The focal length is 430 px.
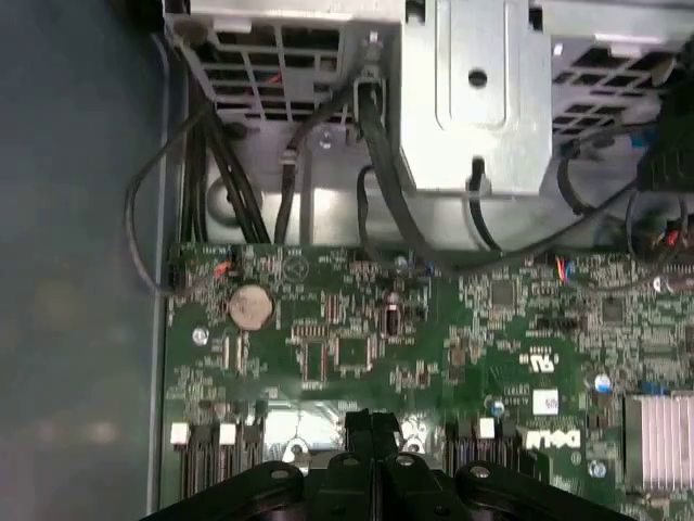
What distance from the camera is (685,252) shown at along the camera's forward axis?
21.7 cm

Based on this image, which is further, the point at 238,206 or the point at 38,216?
the point at 238,206

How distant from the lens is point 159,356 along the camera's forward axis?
0.20 m

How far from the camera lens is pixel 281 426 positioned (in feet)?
0.67

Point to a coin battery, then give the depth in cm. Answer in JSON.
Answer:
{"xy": [248, 308], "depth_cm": 20.0}

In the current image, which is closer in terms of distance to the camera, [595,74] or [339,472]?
[339,472]

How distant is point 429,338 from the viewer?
0.21 m

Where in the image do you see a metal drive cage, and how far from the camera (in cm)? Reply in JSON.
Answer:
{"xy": [477, 97], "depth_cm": 13.3}

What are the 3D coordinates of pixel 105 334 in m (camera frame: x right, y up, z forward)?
(-0.086, -0.024, 0.151)

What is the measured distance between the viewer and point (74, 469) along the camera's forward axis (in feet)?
0.44

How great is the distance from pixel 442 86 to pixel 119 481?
0.18 metres

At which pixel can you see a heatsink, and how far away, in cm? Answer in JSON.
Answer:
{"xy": [663, 434], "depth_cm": 20.8}

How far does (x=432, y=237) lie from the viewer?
0.23 metres

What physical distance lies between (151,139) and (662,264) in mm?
251

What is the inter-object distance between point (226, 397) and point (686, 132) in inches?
8.64

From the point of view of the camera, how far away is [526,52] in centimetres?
13.5

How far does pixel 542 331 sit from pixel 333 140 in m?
0.15

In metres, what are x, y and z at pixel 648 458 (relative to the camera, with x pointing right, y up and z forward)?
(0.147, -0.094, 0.206)

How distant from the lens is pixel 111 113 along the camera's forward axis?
0.487 ft

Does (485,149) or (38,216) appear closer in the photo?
(38,216)
